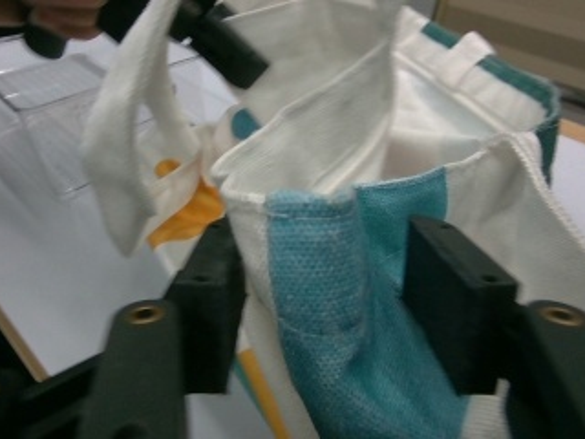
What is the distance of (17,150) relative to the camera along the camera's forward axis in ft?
1.152

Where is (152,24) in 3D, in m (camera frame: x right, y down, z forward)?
(-0.048, -0.067, 0.136)

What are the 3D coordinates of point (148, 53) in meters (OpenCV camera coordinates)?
(-0.046, -0.053, 0.127)

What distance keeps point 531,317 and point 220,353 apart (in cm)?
5.4

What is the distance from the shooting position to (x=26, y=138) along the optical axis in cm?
28.1

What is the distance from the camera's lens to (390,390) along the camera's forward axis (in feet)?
0.309

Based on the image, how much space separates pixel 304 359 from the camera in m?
0.088

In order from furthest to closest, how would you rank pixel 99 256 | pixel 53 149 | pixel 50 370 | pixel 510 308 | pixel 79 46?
pixel 79 46 > pixel 53 149 > pixel 99 256 > pixel 50 370 > pixel 510 308

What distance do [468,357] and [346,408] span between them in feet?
0.099

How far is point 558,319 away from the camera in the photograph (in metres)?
0.065

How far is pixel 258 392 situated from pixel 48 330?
132mm

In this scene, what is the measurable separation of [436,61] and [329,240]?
0.237 metres

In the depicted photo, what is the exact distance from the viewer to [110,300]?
246mm

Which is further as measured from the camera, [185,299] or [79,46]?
[79,46]

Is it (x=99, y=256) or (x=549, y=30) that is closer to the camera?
(x=99, y=256)

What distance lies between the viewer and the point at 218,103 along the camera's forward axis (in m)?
0.438

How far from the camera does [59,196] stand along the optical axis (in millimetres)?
311
